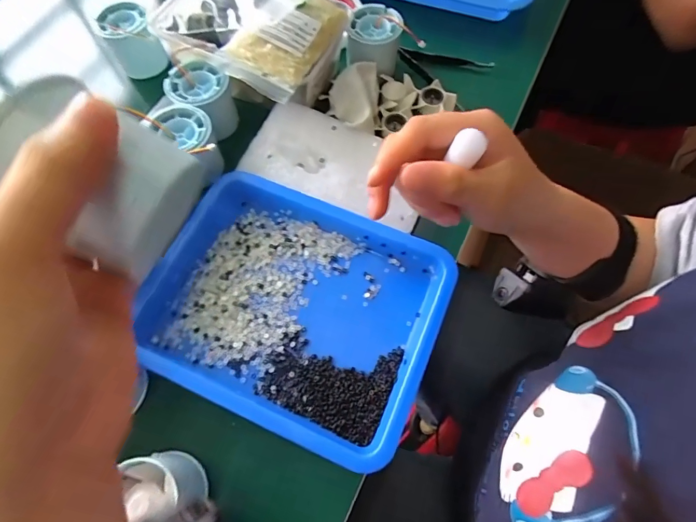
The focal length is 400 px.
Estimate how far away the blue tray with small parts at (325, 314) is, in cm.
31.3
